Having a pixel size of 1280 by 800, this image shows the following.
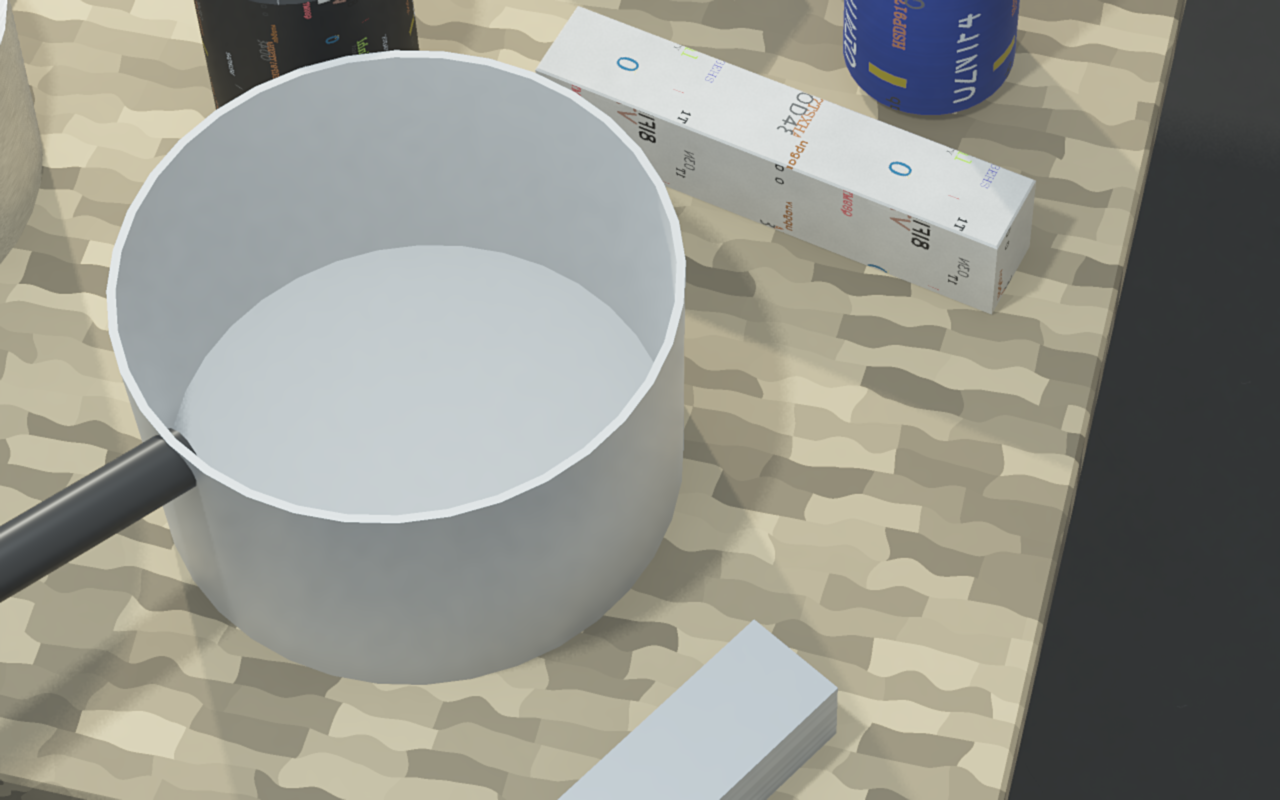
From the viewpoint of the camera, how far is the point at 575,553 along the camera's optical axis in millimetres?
1264

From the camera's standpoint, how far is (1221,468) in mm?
2346

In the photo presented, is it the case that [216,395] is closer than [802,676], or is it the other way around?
[802,676]

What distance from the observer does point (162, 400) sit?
1341 millimetres

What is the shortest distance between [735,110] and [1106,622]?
3.176 ft

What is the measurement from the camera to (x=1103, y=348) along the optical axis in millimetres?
1375

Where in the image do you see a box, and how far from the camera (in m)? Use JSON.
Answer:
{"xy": [803, 161], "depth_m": 1.372}

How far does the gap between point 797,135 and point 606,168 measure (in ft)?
0.317

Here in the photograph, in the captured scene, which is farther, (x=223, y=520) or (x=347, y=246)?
(x=347, y=246)

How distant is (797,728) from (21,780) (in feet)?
0.902

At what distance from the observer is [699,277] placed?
139.7cm

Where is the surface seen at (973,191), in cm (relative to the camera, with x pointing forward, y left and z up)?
(136.2, -12.4, 7.8)

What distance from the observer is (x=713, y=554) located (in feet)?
4.359

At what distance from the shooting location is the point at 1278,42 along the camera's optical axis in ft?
8.325

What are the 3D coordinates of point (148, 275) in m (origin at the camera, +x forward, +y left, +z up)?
(1.304, 0.175, 0.044)

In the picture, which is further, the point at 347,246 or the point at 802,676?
the point at 347,246

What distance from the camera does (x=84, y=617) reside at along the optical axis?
1322mm

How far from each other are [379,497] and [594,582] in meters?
0.099
